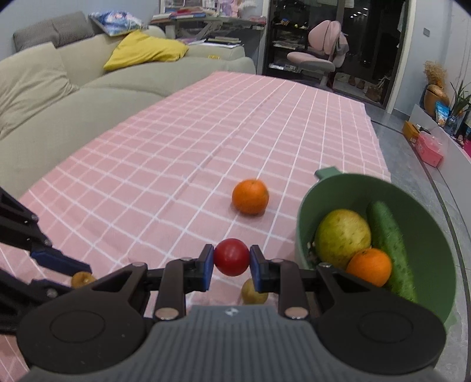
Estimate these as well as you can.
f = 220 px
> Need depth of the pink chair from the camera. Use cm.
180 centimetres
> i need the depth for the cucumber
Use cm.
18 centimetres
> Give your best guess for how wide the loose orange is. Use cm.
5 centimetres
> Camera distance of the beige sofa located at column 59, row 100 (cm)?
64 centimetres
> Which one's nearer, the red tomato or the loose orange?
the red tomato
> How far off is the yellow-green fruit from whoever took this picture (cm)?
20 centimetres
